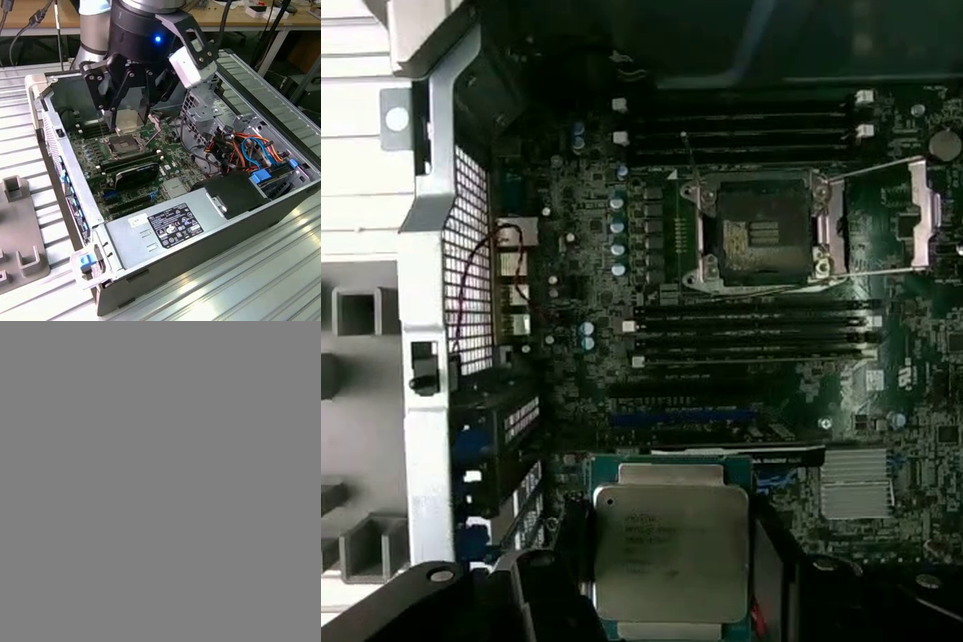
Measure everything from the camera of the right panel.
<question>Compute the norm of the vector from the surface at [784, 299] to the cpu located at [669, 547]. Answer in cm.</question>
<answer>22.3 cm</answer>
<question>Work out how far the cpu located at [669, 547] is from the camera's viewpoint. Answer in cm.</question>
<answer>15.0 cm</answer>
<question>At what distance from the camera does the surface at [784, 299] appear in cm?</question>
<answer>34.3 cm</answer>
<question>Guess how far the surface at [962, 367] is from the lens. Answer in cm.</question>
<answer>34.2 cm</answer>
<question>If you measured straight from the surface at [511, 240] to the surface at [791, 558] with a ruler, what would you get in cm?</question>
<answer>24.4 cm</answer>
